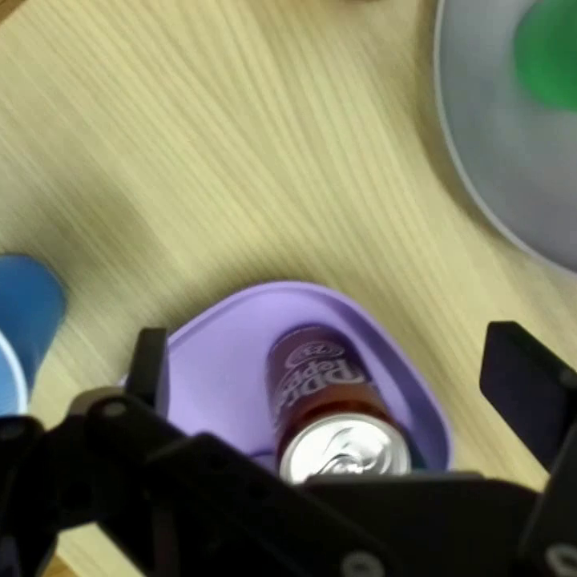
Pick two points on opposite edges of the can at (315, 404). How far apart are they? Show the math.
True span ≈ 5.0 cm
Edge pixels: (272, 411), (380, 396)
Apparent span = √((380 − 272)² + (411 − 396)²) = 109 px
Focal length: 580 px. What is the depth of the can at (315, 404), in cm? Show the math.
Depth = focal length × true span / apparent span = 580 × 5.0 / 109 = 26.6 cm
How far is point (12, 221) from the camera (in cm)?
33.2
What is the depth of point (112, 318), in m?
0.347
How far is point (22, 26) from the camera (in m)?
0.301
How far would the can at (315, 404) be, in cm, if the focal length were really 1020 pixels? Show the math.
Depth = focal length × true span / apparent span = 1020 × 5.0 / 109 = 46.8 cm
